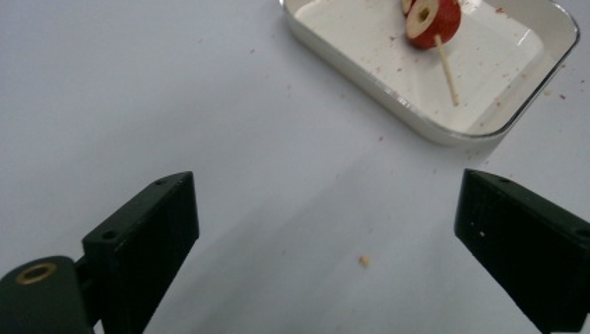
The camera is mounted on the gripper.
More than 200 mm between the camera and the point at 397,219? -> no
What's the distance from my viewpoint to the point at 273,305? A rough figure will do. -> 12 cm, roughly.
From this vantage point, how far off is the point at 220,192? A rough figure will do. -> Close to 14 cm.
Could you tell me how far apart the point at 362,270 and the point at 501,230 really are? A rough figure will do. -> Close to 6 cm.
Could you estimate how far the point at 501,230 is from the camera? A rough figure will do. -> 8 cm or so.
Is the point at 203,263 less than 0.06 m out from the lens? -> no
